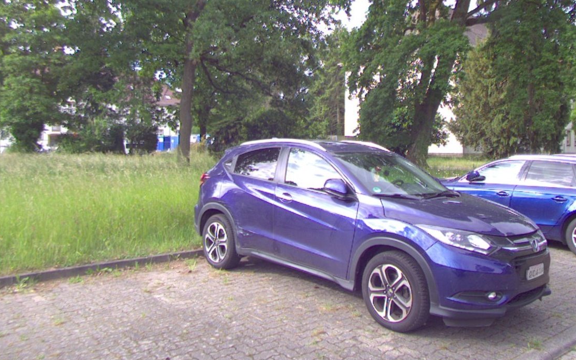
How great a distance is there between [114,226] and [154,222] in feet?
2.23

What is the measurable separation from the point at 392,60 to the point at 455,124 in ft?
74.2

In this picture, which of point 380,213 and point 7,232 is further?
point 7,232

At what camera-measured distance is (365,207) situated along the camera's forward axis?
4820 millimetres

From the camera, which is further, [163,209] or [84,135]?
[84,135]

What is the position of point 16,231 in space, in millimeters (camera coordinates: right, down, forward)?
(-3277, 598, 6177)

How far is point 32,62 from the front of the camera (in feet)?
146

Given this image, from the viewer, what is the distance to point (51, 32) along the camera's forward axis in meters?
42.8

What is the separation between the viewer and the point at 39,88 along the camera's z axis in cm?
4270

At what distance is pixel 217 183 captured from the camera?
6458 millimetres

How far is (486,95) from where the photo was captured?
142ft

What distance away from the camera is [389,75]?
24264mm

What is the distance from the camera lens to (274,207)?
5.58 m

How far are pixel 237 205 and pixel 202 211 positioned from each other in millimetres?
783

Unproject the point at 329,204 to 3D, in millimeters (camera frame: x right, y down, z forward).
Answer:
(399, 223, 5067)

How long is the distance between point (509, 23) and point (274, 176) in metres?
20.2

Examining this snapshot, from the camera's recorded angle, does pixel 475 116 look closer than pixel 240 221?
No

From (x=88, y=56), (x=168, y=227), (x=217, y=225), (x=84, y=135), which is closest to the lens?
(x=217, y=225)

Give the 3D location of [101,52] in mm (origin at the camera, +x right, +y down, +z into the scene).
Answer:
(-7985, -5258, 21651)

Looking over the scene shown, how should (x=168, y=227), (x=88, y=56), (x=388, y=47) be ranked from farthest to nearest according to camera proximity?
(x=388, y=47), (x=88, y=56), (x=168, y=227)

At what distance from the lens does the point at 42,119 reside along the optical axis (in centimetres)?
4483

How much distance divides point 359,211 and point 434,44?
19469 mm

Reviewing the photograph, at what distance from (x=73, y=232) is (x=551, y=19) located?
22649 mm
